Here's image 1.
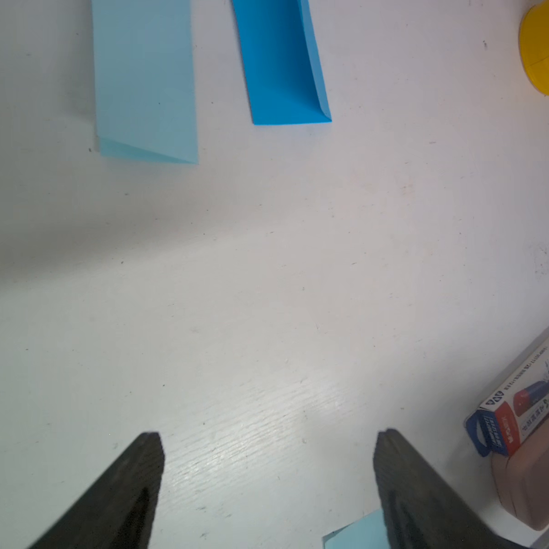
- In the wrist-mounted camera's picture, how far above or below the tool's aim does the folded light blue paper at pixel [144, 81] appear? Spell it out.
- Up by ninety-eight millimetres.
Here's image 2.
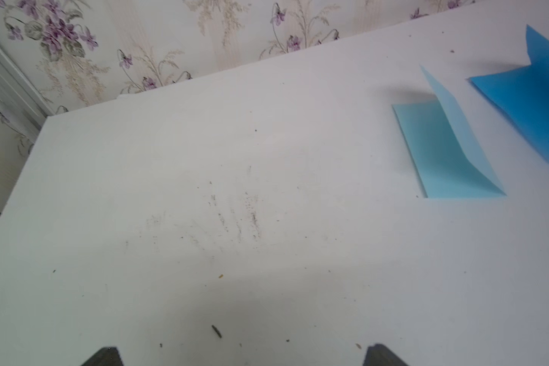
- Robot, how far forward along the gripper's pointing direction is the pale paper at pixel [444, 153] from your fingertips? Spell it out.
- One hundred sixty-three millimetres.
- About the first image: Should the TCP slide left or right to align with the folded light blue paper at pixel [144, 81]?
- Left.
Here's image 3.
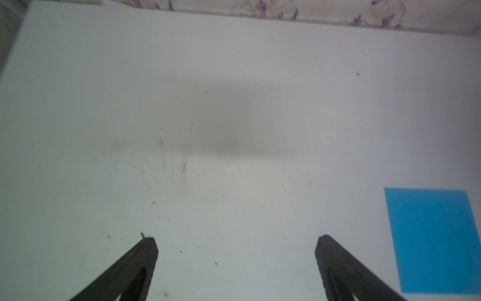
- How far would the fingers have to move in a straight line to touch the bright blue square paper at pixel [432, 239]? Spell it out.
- Two hundred ninety-five millimetres.
